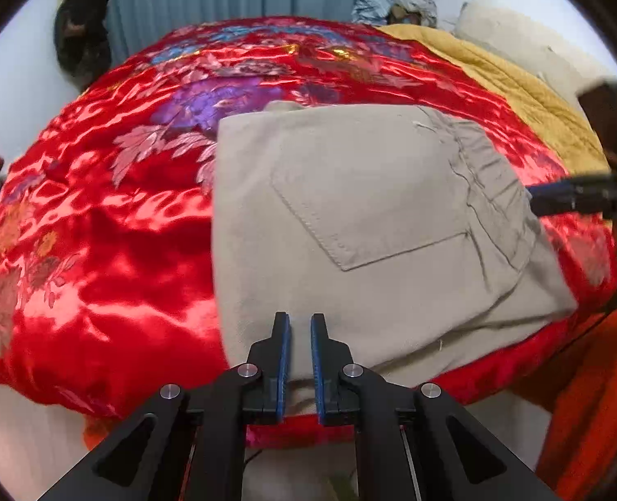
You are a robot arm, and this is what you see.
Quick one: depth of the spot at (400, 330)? It's 0.119 m away.
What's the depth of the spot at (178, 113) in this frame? The spot at (178, 113) sits about 0.247 m away.
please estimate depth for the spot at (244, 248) Approximately 0.140 m.
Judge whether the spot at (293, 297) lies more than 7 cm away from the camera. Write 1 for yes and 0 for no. 1
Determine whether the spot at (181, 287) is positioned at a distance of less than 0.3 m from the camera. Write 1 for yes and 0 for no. 1
